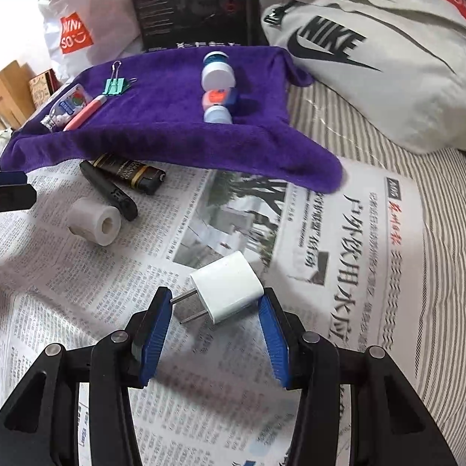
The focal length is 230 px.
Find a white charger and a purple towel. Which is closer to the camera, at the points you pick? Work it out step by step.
White charger: pixel (229, 292), depth: about 10.8 cm
Purple towel: pixel (155, 130), depth: about 15.7 cm
Comparison: 10.8 < 15.7
Answer: white charger
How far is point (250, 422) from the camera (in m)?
0.092
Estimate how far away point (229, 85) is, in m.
0.209
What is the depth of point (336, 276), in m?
0.126
